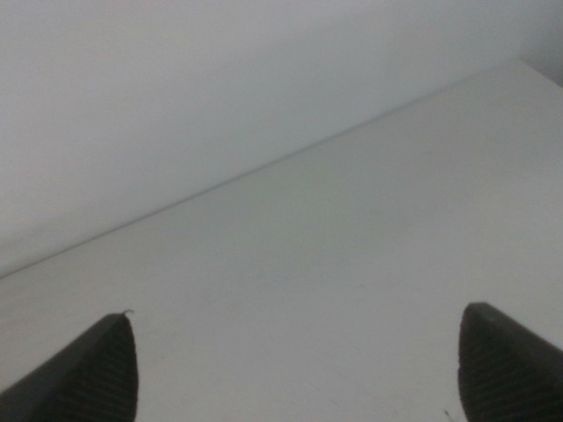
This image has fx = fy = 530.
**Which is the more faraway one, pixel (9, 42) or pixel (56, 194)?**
Pixel (56, 194).

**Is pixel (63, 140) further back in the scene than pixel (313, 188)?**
Nope.

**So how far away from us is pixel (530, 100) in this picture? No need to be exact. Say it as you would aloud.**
Thirty inches.

